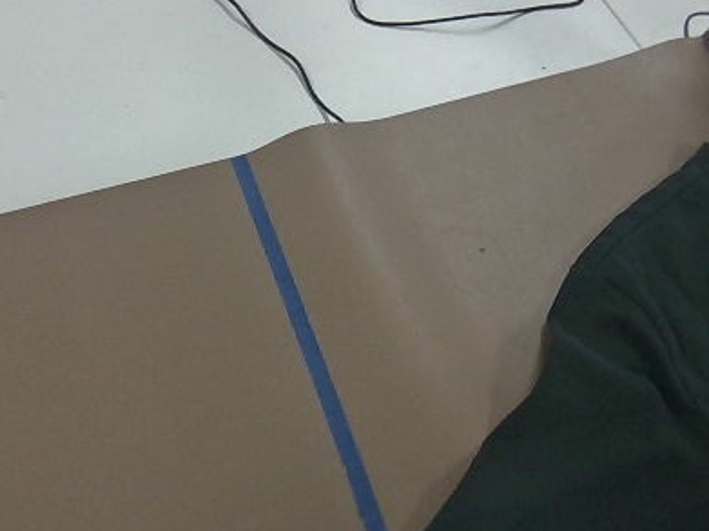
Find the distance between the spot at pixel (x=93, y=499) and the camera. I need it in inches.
Around 16.8 in.

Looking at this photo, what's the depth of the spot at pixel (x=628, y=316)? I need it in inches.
Around 19.2 in.

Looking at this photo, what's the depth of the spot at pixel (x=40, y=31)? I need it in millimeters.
Around 724 mm.

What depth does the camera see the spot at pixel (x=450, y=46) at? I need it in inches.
Around 29.6 in.

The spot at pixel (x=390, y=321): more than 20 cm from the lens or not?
Yes.

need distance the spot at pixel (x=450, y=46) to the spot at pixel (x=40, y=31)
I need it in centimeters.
Around 36.0 cm.

